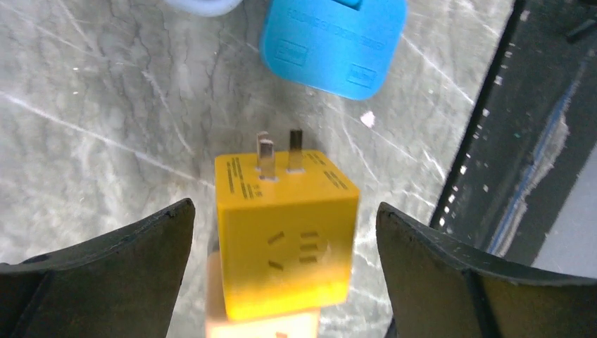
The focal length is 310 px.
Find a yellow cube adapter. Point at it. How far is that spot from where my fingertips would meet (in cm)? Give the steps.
Where the fingertips would meet: pixel (285, 206), depth ≈ 14.9 cm
Yellow cube adapter: pixel (286, 197), depth ≈ 12.1 cm
Ahead = object depth − fingertip depth = 12.1 − 14.9 = -2.8 cm
Right of the fingertips ≈ 0.2 cm
Down from the fingertips ≈ -0.7 cm
Straight-line distance = √(ahead² + right² + down²) = √((-2.8)² + 0.2² + (-0.7)²) = 2.9 cm
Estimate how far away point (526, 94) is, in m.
0.203
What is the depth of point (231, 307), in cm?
13.0
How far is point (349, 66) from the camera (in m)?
0.149
